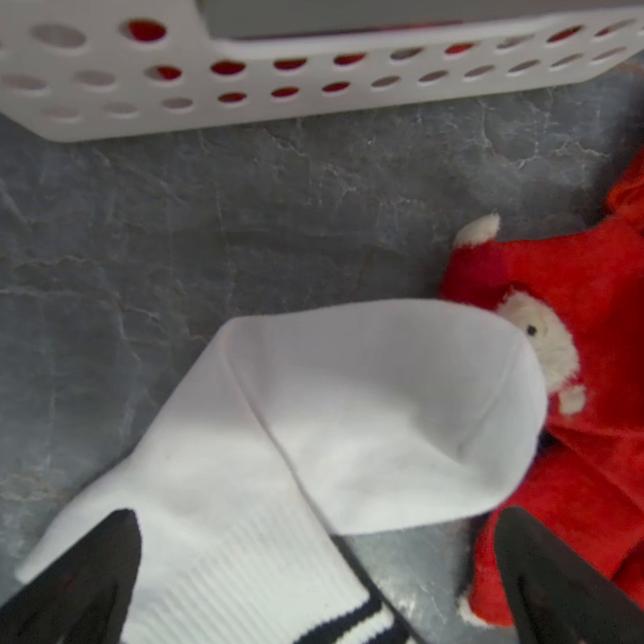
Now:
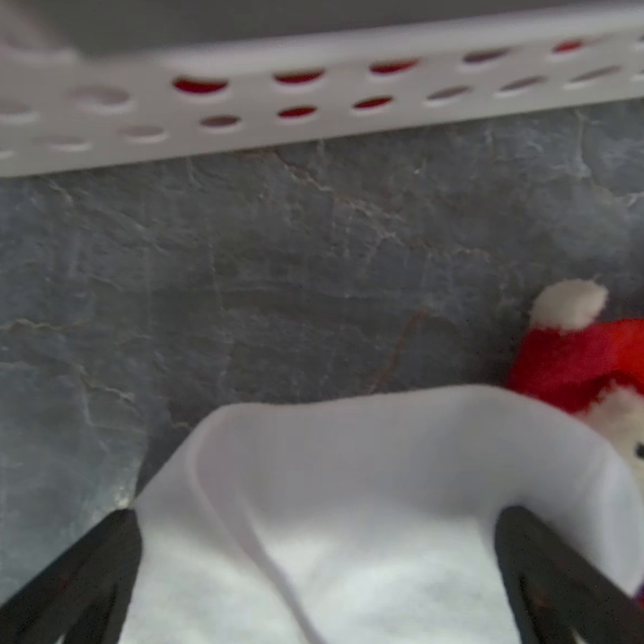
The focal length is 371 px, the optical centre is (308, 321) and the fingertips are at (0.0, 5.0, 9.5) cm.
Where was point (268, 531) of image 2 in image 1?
[271, 414]
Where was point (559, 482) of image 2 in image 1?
[489, 369]
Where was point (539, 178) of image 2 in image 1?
[456, 148]
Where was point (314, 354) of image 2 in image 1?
[298, 279]
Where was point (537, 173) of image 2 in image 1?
[454, 144]
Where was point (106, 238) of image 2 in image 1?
[136, 191]
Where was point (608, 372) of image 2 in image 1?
[508, 281]
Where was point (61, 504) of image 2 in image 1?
[101, 405]
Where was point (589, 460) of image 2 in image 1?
[509, 350]
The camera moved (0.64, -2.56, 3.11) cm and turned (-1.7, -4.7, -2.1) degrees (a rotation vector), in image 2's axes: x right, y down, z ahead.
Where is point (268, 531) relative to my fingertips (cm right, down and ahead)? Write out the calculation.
Match in image 1: (271, 414)
Lens distortion: small
Without the rotation = (271, 414) rotated by (1.7, 4.7, 2.1) degrees = (299, 401)
Parallax in y = 401 - 531 = -130 px
Pixels from centre = 401 - 321 = 80 px
Depth = (focal length * move down - pixels from centre * move ahead) / parallax = (371 * (-2.56) - 80 * 3.11) / (-130) = (-949.76 - 248.8) / (-130) = -1198.56 / (-130) = 9.2 cm
Right of the camera: about -1.0 cm
Down from the camera: about 4.9 cm
From the fingertips = (right, down, depth) - fingertips = (-1.0, 4.9, 9.2) - (0.0, 5.0, 9.5) = (-1.0, -0.1, -0.3) cm
Would the fingertips close on that exact spot? yes
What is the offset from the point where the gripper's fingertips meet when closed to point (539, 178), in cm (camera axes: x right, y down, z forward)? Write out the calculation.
Match in image 1: (456, 148)
Lens distortion: small, but non-square pixels can throw off triangulation
Estimated depth: about 9.7 cm
Right of the camera: about 6.0 cm
Down from the camera: about -3.5 cm
From the fingertips = (right, down, depth) - fingertips = (6.0, -3.5, 9.7) - (0.0, 5.0, 9.5) = (6.0, -8.5, 0.2) cm
Would the fingertips close on that exact spot? no
